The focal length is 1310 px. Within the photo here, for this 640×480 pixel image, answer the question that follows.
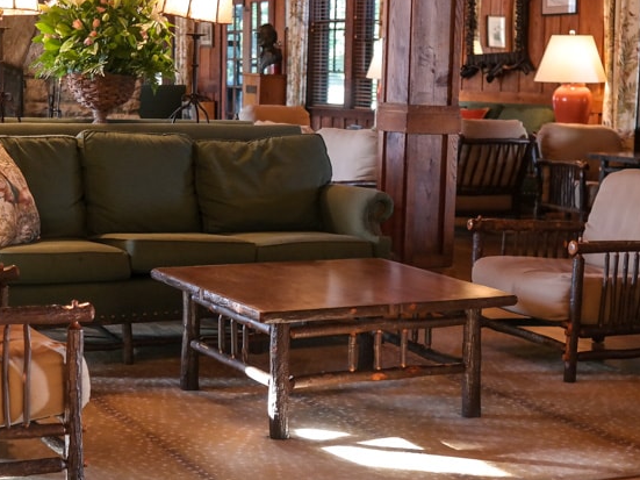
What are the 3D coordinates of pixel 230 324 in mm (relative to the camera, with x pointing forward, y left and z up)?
(4911, 335, -318)

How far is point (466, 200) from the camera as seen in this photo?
9912 mm

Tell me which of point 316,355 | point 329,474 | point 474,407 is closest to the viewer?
point 329,474

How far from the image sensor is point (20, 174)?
5562 millimetres

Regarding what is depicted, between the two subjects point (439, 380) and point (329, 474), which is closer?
point (329, 474)

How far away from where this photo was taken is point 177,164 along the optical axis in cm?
614

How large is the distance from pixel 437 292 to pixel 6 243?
6.01ft

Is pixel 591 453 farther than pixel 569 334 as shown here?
No

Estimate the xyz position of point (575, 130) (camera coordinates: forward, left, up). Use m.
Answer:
(10.01, -1.94, 0.83)

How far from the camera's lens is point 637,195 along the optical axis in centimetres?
583

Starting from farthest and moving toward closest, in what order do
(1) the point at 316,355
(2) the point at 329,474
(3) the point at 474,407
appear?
(1) the point at 316,355 → (3) the point at 474,407 → (2) the point at 329,474

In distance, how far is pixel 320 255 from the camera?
5.83 meters

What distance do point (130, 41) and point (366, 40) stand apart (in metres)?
7.76

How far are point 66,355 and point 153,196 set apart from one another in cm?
248

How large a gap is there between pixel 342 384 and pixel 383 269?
0.88 metres

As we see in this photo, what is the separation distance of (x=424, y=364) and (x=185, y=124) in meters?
1.95

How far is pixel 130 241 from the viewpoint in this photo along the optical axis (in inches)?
218

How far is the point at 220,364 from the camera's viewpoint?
557 centimetres

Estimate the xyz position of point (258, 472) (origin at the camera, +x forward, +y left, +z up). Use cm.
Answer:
(398, 19, -71)

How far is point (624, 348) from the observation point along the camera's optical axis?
233 inches

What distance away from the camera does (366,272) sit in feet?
16.8

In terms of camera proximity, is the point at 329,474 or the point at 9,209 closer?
the point at 329,474

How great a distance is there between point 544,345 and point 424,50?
1.67 meters
